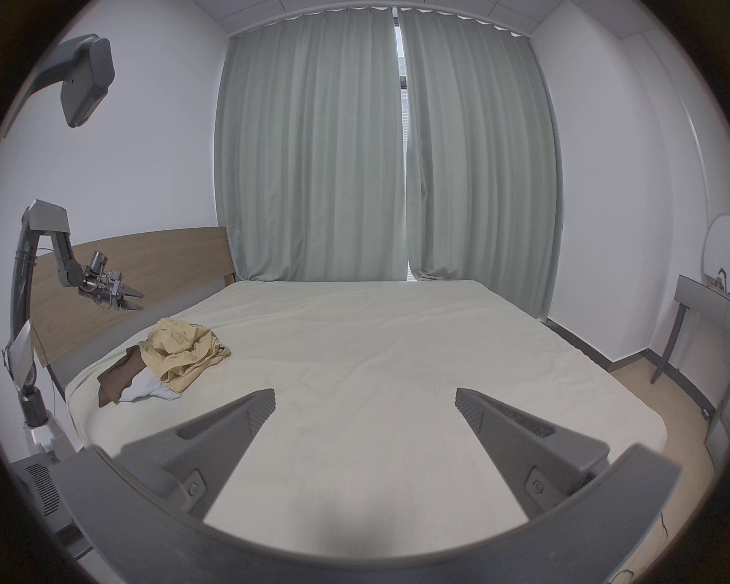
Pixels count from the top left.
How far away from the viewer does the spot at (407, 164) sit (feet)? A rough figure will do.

approximately 4ft

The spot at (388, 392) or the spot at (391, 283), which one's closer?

the spot at (388, 392)

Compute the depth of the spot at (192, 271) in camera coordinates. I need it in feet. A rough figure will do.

approximately 3ft

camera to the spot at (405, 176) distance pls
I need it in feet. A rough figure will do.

approximately 4ft

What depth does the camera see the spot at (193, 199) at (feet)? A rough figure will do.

approximately 4ft

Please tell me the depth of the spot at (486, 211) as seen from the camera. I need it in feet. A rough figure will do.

approximately 4ft

